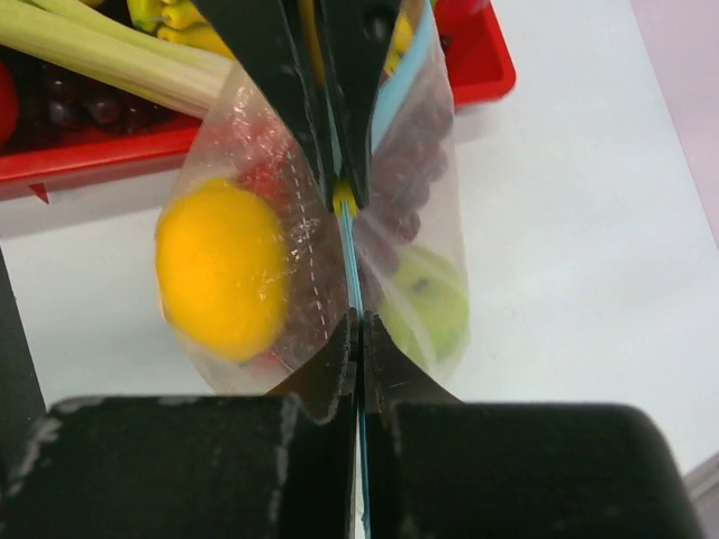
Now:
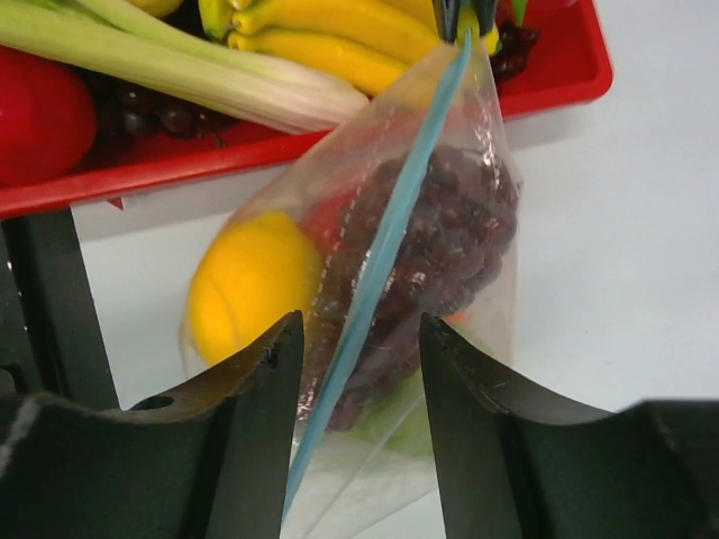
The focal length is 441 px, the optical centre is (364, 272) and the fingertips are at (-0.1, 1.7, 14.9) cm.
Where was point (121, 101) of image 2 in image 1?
[46, 89]
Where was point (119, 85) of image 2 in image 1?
[44, 72]
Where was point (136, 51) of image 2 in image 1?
[62, 30]
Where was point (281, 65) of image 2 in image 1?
[212, 58]
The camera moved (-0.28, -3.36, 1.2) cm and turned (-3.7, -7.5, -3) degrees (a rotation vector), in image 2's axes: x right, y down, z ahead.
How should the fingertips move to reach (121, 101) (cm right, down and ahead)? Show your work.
Same point in image 1: (46, 89)
Lens distortion: small
Corrected for the turn = (46, 89) rotated by (3.7, 7.5, 3) degrees = (129, 56)
Parallax in y = 56 − 101 = -45 px
Pixels from centre = 56 − 272 = -216 px
Depth = (focal length × move down − pixels from centre × move ahead) ÷ parallax = (441 × (-3.36) − (-216) × 1.2) ÷ (-45) = (-1481.76 − (-259.2)) ÷ (-45) = -1222.56 ÷ (-45) = 27.2 cm
Right of the camera ≈ -15.2 cm
Down from the camera ≈ -10.6 cm
Offset = (right, down, depth) − fingertips = (-15.2, -10.6, 27.2) − (-0.1, 1.7, 14.9) = (-15.1, -12.3, 12.3) cm
Between the fingers? no
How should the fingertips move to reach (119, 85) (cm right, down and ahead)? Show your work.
Same point in image 1: (44, 72)
Lens distortion: small
Corrected for the turn = (44, 72) rotated by (3.7, 7.5, 3) degrees = (127, 40)
Parallax in y = 40 − 85 = -45 px
Pixels from centre = 40 − 272 = -232 px
Depth = (focal length × move down − pixels from centre × move ahead) ÷ parallax = (441 × (-3.36) − (-232) × 1.2) ÷ (-45) = (-1481.76 − (-278.4)) ÷ (-45) = -1203.36 ÷ (-45) = 26.7 cm
Right of the camera ≈ -15.1 cm
Down from the camera ≈ -11.5 cm
Offset = (right, down, depth) − fingertips = (-15.1, -11.5, 26.7) − (-0.1, 1.7, 14.9) = (-15.0, -13.2, 11.8) cm
Between the fingers? no
